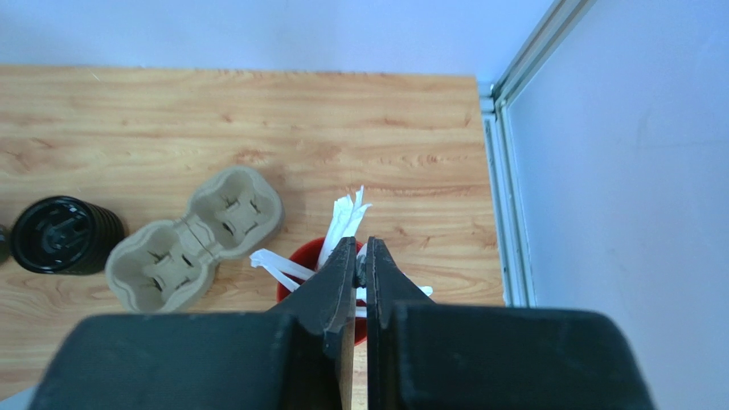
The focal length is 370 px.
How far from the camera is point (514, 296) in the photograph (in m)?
0.528

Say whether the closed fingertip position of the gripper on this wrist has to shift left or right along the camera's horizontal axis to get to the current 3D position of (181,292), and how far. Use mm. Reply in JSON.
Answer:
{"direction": "left", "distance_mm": 203}

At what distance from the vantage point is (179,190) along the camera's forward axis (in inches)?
20.35

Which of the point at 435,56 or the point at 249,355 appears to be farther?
the point at 435,56

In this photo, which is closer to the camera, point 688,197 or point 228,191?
point 688,197

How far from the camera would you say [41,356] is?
44.5 cm

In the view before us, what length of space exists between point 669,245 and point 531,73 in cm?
32.4

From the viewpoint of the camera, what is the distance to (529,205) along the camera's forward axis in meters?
0.571

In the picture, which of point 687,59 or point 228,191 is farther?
point 228,191

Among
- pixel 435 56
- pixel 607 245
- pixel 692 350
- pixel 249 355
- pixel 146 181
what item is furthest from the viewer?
pixel 435 56

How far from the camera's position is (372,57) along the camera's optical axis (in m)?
0.564

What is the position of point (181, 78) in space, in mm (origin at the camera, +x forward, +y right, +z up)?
(569, -277, 195)

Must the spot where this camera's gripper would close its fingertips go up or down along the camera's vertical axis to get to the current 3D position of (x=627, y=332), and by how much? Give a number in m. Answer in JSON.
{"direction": "down", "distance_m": 0.120}

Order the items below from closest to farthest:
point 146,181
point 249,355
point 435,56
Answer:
point 249,355
point 146,181
point 435,56

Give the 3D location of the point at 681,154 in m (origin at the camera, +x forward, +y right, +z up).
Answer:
(0.325, 0.288, 0.044)

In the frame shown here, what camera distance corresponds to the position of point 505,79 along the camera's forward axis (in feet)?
1.991

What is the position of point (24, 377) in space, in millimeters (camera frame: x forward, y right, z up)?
(437, -401, -208)

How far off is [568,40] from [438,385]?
1.859 feet

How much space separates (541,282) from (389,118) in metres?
0.335

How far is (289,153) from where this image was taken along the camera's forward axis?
0.545 meters

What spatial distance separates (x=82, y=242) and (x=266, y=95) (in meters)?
0.315

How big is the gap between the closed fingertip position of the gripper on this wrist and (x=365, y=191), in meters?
0.389

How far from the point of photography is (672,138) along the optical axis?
0.334m

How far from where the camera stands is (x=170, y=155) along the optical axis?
1.743 ft

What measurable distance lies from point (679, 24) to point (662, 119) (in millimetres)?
84

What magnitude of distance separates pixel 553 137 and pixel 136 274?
1.891ft

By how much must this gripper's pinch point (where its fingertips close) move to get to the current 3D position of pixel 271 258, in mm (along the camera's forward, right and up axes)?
(153, -72, -28)
